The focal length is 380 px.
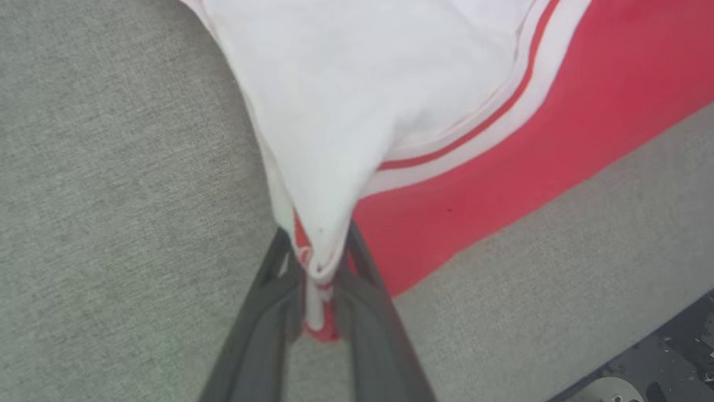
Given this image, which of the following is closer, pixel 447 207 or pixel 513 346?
pixel 447 207

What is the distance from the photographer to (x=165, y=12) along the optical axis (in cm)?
15.6

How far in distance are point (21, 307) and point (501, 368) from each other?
21.0 cm

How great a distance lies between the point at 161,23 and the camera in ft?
0.511

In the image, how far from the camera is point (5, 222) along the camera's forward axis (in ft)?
0.451

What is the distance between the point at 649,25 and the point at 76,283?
0.257m

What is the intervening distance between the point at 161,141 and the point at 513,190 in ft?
0.477

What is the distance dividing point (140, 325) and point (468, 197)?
0.140 m

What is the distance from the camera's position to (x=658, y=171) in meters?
0.208

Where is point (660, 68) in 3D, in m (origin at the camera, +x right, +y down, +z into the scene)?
(0.130, -0.057, 0.164)

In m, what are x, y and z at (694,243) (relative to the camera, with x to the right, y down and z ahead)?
(0.190, 0.024, 0.217)

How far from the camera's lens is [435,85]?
0.138 meters

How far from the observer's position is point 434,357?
0.582ft

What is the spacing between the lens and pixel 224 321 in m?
0.153

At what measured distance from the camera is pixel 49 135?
14.3cm

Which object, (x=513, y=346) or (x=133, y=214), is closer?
(x=133, y=214)

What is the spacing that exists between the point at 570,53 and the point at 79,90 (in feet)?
0.656

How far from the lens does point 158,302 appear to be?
14.7cm

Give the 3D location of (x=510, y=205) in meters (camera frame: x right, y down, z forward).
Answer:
(0.064, 0.002, 0.161)

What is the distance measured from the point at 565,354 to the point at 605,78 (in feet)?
0.435
